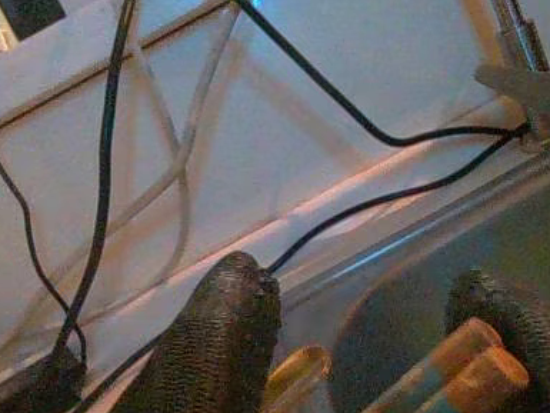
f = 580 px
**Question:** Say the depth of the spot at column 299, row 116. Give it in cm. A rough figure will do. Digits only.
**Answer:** 44

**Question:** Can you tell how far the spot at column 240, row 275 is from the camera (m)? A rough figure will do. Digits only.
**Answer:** 0.09

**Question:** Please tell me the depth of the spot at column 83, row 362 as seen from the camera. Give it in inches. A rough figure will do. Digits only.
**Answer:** 17

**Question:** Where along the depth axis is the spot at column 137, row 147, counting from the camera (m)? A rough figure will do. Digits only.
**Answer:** 0.43

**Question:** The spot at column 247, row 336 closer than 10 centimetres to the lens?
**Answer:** yes

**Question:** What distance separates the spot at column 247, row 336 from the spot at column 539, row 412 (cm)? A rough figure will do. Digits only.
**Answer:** 4

